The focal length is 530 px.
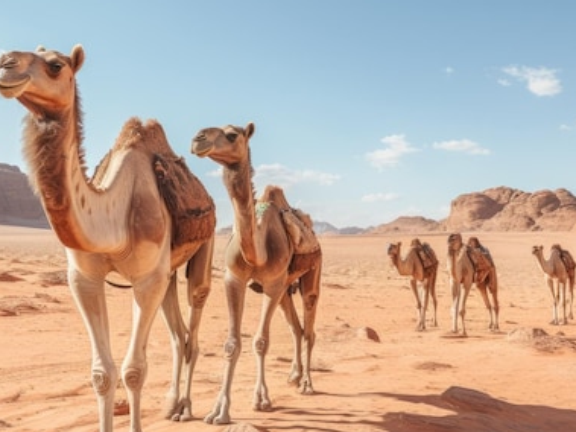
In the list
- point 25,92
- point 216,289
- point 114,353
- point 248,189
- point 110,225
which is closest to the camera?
point 25,92

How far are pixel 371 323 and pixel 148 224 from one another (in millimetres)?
14360

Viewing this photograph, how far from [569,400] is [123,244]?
7.34 m

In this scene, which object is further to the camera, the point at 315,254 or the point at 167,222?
the point at 315,254

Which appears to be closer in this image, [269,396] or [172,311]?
[172,311]

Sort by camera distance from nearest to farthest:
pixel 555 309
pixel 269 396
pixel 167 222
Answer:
pixel 167 222, pixel 269 396, pixel 555 309

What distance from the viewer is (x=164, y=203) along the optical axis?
16.6ft

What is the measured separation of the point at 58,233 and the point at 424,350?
1045cm

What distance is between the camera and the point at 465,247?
56.0ft

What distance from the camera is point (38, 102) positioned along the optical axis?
3415mm

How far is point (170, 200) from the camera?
201 inches

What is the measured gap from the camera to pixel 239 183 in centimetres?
574

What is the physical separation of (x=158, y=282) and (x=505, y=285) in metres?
32.5

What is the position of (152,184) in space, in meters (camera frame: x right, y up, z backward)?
(-1.28, 0.29, -4.93)

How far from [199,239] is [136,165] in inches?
41.4

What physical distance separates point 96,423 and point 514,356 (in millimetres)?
8836

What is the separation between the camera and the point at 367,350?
12.1 meters

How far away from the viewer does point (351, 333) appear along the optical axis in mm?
13924

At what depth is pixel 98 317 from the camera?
4.25 m

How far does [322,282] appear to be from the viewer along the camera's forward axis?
30.0 m

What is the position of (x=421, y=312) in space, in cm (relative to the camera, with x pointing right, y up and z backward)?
(404, -295, -1674)

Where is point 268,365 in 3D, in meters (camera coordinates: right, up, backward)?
(-0.40, -2.84, -10.13)
